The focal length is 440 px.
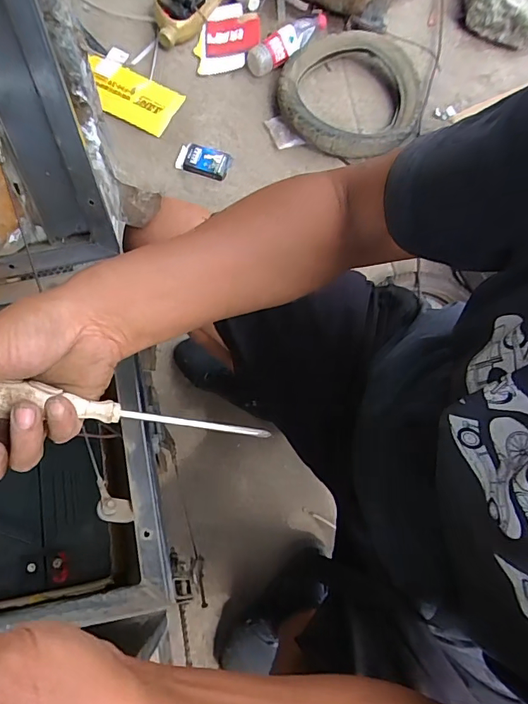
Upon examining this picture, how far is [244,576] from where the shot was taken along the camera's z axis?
0.869 meters

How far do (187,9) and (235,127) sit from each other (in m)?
0.334

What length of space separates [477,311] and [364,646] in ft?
1.289

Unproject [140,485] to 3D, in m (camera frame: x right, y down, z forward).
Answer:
(-0.104, 0.111, 0.360)

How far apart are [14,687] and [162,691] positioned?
2.78 inches

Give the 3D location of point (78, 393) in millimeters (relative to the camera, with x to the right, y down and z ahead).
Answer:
(-122, 27, 280)

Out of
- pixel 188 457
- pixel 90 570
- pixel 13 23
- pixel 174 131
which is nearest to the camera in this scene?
pixel 13 23

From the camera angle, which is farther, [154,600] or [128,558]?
[128,558]

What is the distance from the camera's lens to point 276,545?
884mm

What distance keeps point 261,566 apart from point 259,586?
1.46 inches

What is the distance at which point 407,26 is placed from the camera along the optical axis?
1158 mm

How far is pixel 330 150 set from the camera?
1.094 meters

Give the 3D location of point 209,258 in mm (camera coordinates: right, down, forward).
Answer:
(-44, -72, 346)

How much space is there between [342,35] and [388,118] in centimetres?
22.3

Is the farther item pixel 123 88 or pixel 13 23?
pixel 123 88

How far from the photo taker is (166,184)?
1127 mm

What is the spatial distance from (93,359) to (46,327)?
1.43 inches

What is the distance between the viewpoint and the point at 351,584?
52.1 cm

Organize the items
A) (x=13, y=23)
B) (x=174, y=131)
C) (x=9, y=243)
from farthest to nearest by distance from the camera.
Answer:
1. (x=174, y=131)
2. (x=9, y=243)
3. (x=13, y=23)

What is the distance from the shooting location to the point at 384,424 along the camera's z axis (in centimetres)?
44.5

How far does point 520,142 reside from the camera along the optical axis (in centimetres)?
27.9

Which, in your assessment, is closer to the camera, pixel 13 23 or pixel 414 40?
pixel 13 23

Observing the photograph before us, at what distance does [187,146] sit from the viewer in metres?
1.119
